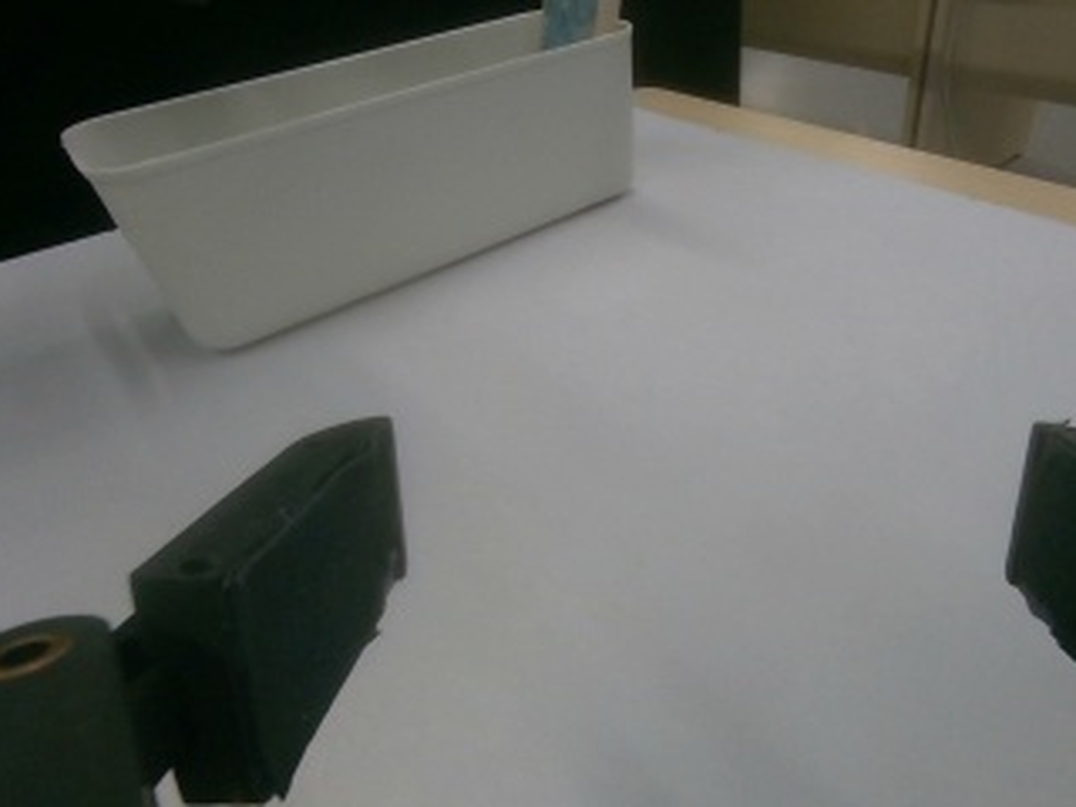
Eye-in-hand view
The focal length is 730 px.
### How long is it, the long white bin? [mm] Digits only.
257

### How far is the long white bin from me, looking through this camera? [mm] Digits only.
330

